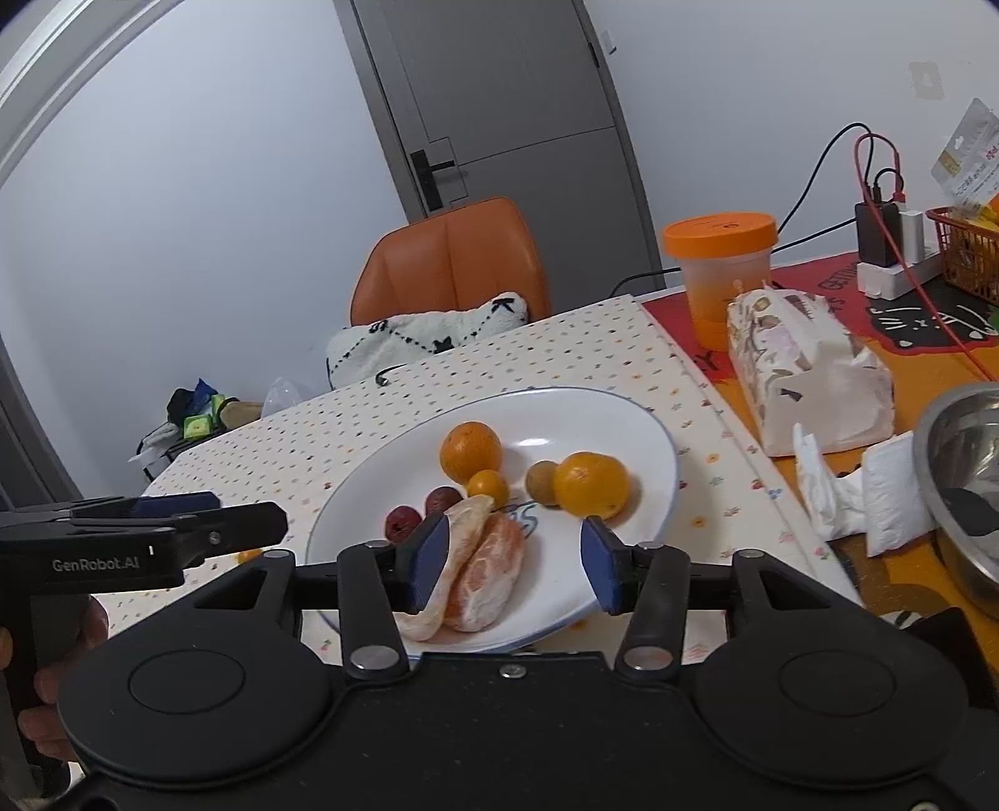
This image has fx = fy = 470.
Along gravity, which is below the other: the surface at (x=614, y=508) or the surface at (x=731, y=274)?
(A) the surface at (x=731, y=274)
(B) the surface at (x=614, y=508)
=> B
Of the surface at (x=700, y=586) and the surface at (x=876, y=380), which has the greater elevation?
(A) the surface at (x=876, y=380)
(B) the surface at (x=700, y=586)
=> B
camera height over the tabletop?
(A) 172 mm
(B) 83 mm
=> A
